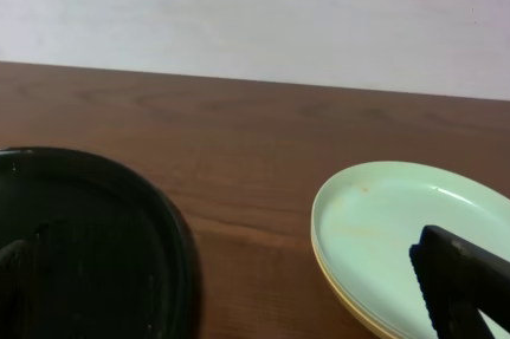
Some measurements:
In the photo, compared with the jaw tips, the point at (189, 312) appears lower.
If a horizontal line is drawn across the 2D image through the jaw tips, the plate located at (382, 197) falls above it.
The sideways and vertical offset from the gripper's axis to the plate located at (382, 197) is 0.150 m right and 0.132 m down.
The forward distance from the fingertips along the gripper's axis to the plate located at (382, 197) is 0.216 m.
